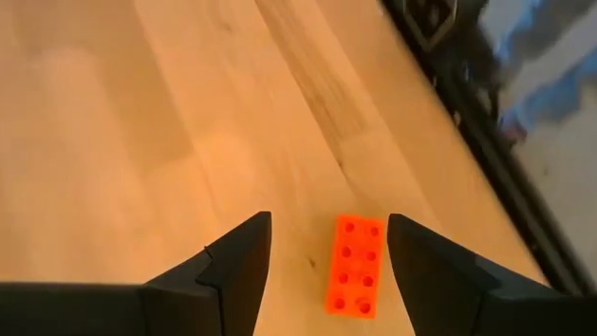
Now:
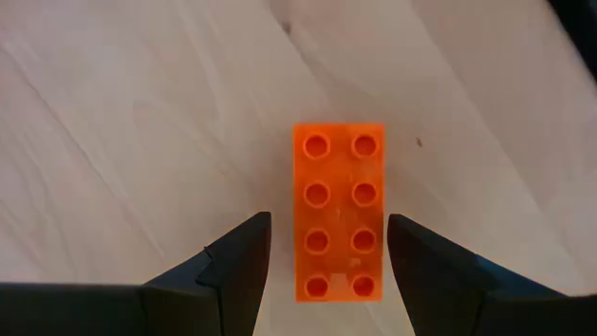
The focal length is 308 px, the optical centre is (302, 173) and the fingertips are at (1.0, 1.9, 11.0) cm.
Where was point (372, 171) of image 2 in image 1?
[376, 245]
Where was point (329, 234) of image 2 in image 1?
[350, 275]
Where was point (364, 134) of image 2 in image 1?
[374, 226]
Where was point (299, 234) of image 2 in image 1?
[333, 273]
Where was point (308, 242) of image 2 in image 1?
[338, 278]
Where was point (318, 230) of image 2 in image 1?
[344, 272]
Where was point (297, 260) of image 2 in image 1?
[331, 287]
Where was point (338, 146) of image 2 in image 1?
[360, 229]
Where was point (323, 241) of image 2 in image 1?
[345, 278]
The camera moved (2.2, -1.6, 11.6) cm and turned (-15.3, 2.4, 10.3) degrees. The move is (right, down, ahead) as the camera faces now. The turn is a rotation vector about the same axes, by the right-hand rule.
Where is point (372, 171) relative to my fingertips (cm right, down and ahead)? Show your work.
In image 1: (376, 245)
Lens distortion: small
Corrected for the turn = (376, 245) rotated by (15.3, -2.4, -10.3) degrees = (365, 149)
Disparity in y = 149 - 171 = -22 px
Pixels from centre = 149 - 173 = -24 px
Depth = (focal length * move down - pixels from centre * move ahead) / disparity = (308 * (-1.6) - (-24) * 11.6) / (-22) = (-492.8 - (-278.4)) / (-22) = -214.4 / (-22) = 9.7 cm
Right of the camera = (x - centre x) * depth / focal length = (372 - 302) * 9.7 / 308 = 2.2 cm
Down from the camera = (y - centre y) * depth / focal length = (171 - 173) * 9.7 / 308 = -0.1 cm
Offset = (right, down, depth) - fingertips = (2.2, -0.1, 9.7) - (1.0, 1.9, 11.0) = (1.2, -2.0, -1.3) cm
If I closed now, would that point be between the fingertips? no
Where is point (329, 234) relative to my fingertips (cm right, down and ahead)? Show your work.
In image 1: (350, 275)
Lens distortion: small
Corrected for the turn = (350, 275) rotated by (15.3, -2.4, -10.3) degrees = (344, 181)
Disparity in y = 181 - 234 = -53 px
Pixels from centre = 181 - 173 = 8 px
Depth = (focal length * move down - pixels from centre * move ahead) / disparity = (308 * (-1.6) - 8 * 11.6) / (-53) = (-492.8 - 92.8) / (-53) = -585.6 / (-53) = 11.0 cm
Right of the camera = (x - centre x) * depth / focal length = (329 - 302) * 11.0 / 308 = 1.0 cm
Down from the camera = (y - centre y) * depth / focal length = (234 - 173) * 11.0 / 308 = 2.2 cm
Offset = (right, down, depth) - fingertips = (1.0, 2.2, 11.0) - (1.0, 1.9, 11.0) = (0.0, 0.3, 0.0) cm
If I closed now, would that point be between the fingertips? yes
